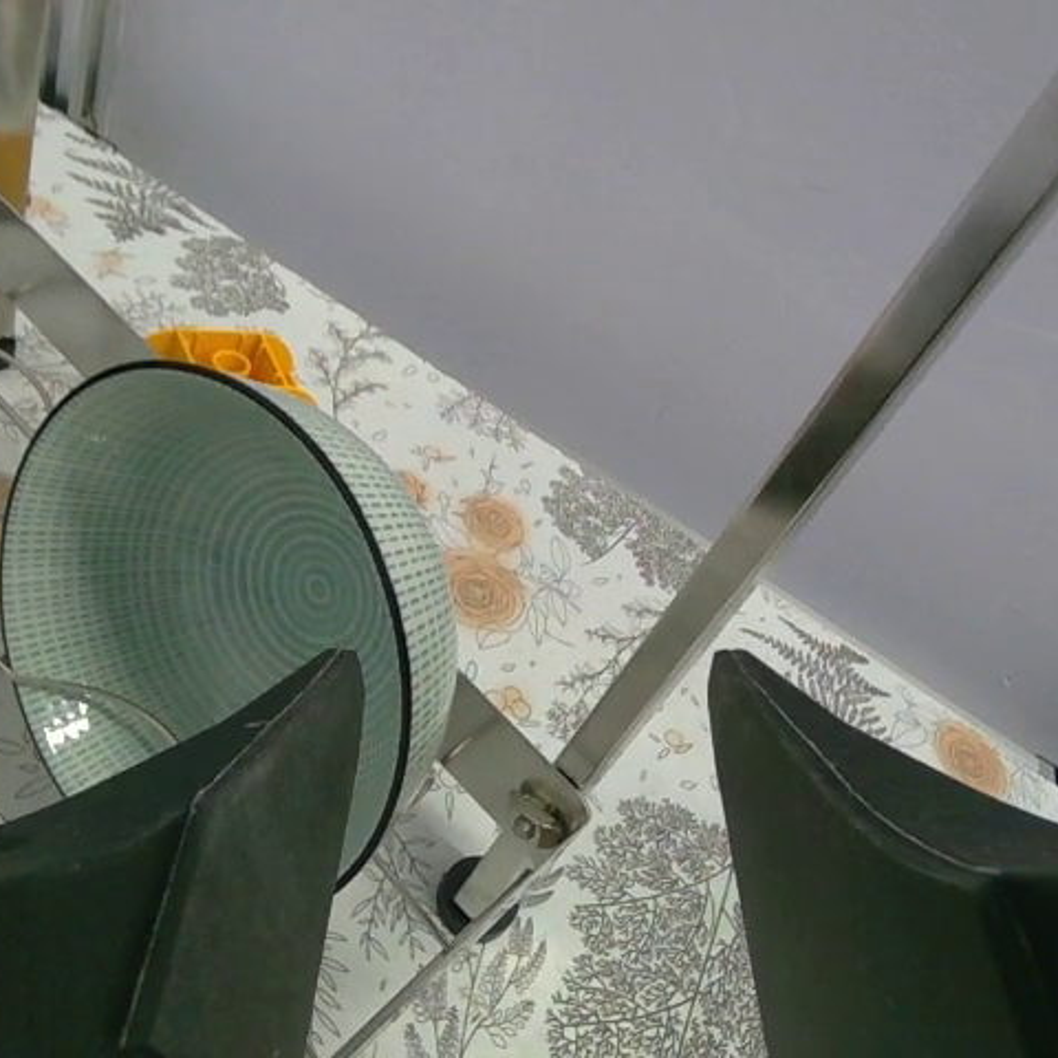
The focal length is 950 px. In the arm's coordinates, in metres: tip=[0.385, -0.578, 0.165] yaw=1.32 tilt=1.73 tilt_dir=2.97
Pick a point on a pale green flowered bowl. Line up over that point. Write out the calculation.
Pale green flowered bowl: pixel (221, 549)
Spot straight below the gripper: (304, 1020)
Error right in the image ≈ -0.054 m
Error up in the image ≈ 0.055 m
Image right, in the arm's axes = (cos(yaw), sin(yaw)) = (cos(1.32), sin(1.32)) = (0.248, 0.969)
Image up, in the arm's axes = (-sin(yaw), cos(yaw)) = (-0.969, 0.248)
Move = error right × image right + error up × image up = -0.054 × (0.248, 0.969) + 0.055 × (-0.969, 0.248) = (-0.067, -0.039) m
New position = tip + move = (0.385, -0.578) + (-0.067, -0.039) = (0.318, -0.617) m
Length of the move = √((-0.067)² + (-0.039)²) = 0.078 m
Lined up before moving (within 0.02 m)? 0.078 ≥ 0.02, so no
